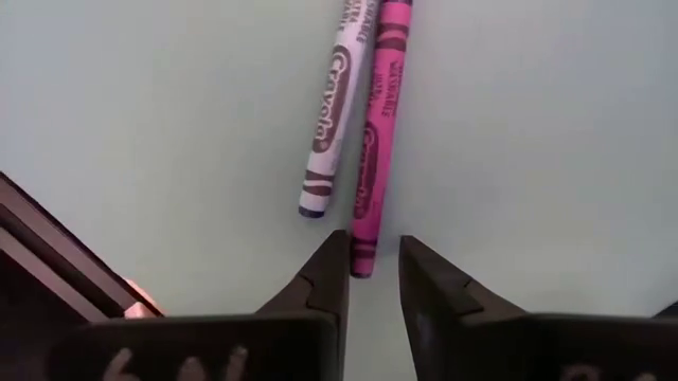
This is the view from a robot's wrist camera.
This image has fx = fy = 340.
What's the difference between how far pixel column 488, row 285 is and how far pixel column 212, row 94 is from the camera?
28 millimeters
Estimate how far from the lens the green worktop seen at column 551, row 159 is.
113 millimeters
How far is the green worktop seen at column 551, row 159 from pixel column 488, row 285?
50 millimeters
Need depth of the pink crayon seen at column 377, row 138 from the camera.
99 millimeters
